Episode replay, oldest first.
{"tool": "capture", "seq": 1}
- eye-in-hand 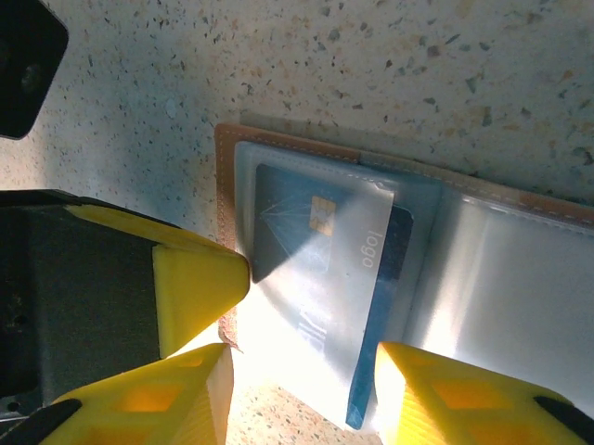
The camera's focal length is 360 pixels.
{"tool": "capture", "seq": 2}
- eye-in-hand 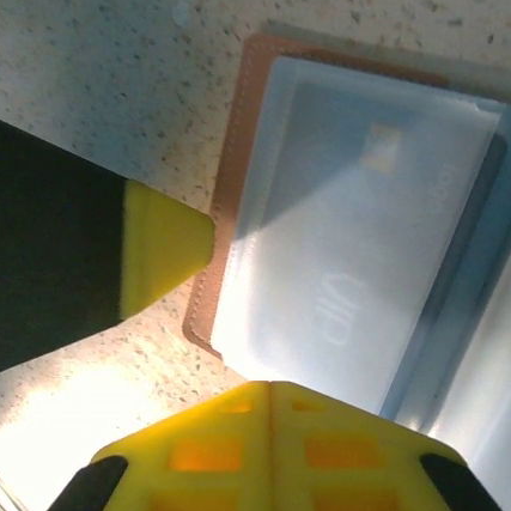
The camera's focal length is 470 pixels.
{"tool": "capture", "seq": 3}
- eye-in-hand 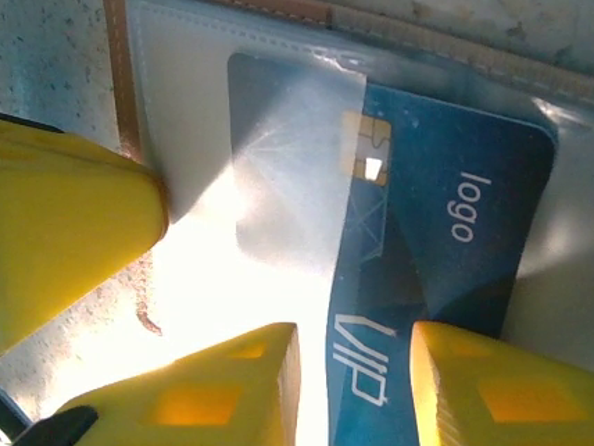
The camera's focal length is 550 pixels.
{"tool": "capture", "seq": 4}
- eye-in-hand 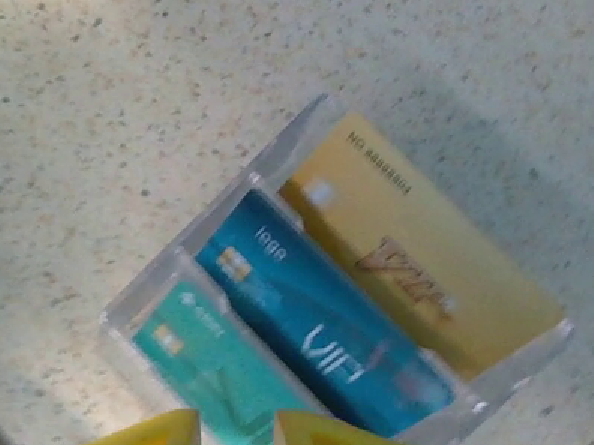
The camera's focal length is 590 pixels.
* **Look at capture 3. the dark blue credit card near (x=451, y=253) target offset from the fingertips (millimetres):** 14 right, 21 up and 1 back
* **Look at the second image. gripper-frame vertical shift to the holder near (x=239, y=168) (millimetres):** 27 up
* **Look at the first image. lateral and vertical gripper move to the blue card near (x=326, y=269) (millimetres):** 7 right and 10 up
